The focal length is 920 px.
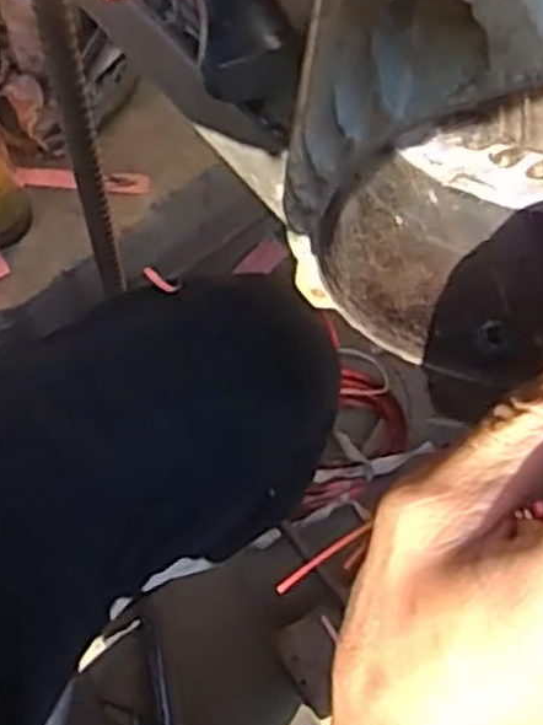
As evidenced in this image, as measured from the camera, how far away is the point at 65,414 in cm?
48.6

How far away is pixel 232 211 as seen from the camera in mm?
882

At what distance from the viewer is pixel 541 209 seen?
327mm

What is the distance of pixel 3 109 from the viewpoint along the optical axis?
819mm

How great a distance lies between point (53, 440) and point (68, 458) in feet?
0.04

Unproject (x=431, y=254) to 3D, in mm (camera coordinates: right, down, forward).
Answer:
(54, -35, 310)

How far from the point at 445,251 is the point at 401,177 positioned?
0.095 ft

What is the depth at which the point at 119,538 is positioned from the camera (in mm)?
489

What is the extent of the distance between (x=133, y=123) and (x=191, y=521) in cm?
45.8

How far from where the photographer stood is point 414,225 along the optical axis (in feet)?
1.01

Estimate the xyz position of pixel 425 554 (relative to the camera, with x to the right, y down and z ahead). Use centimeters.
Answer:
(3.4, 4.3, 20.1)

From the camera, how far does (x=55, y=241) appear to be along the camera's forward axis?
798 mm

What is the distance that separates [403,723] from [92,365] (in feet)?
1.08

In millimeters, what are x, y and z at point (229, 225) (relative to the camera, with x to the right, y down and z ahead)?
(-40, -128, 883)

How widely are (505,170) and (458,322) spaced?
0.172 feet

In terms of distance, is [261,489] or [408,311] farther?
[261,489]

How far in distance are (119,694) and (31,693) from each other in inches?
15.83

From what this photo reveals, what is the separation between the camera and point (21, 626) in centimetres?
46.3

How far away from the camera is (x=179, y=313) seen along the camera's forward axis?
50.2cm
